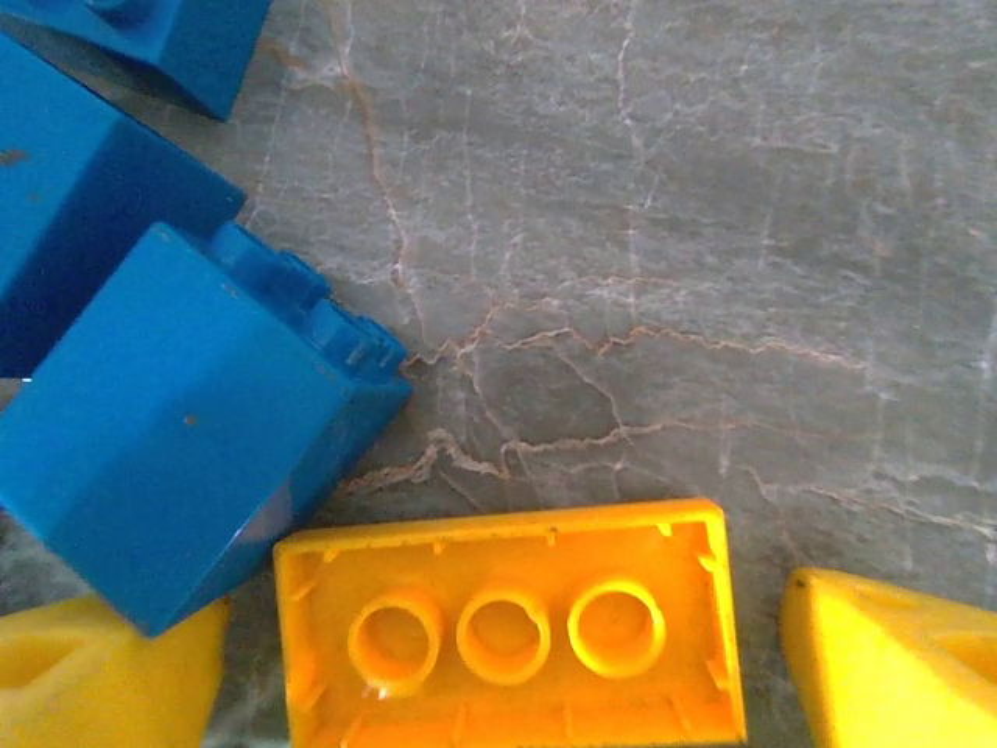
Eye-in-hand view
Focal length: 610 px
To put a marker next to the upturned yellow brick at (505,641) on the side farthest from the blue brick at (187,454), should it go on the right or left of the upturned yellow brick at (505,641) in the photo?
right
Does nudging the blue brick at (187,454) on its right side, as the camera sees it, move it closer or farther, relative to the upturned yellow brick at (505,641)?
farther
